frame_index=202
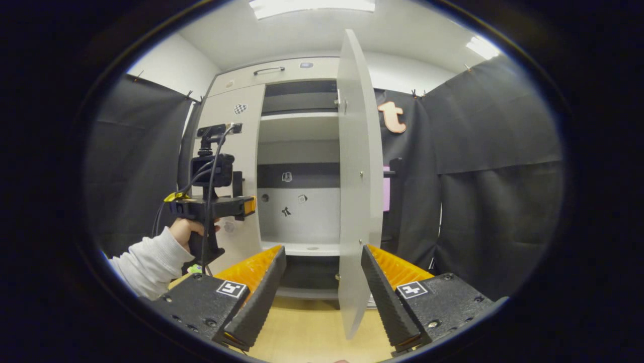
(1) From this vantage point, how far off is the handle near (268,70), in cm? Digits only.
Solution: 41.1
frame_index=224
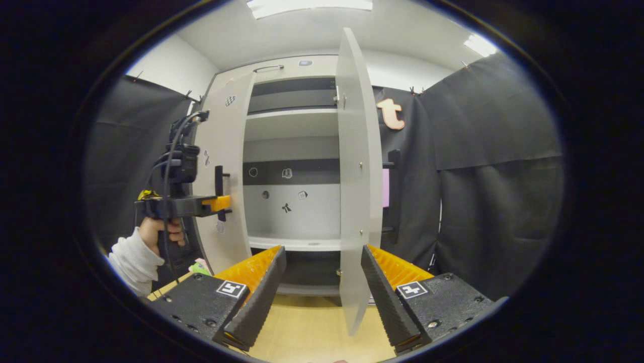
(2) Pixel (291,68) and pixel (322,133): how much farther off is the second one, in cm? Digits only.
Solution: 21.9
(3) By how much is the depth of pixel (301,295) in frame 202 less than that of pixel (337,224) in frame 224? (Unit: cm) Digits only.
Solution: 23.0
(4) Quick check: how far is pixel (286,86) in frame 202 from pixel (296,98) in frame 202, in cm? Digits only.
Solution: 10.0
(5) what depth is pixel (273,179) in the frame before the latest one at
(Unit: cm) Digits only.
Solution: 72.7
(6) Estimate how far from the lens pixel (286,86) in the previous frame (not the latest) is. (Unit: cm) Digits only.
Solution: 44.9
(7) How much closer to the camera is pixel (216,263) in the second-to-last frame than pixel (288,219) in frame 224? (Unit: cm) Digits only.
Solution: 31.4
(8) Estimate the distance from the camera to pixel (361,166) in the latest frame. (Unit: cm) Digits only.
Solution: 19.5
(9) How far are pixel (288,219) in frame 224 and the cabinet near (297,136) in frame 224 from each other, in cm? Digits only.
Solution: 43.1
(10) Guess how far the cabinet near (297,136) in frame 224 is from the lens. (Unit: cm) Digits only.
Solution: 66.0
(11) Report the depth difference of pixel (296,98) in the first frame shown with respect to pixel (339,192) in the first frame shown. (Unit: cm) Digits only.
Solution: -16.8
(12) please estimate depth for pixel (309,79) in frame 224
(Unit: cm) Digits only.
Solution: 43.5
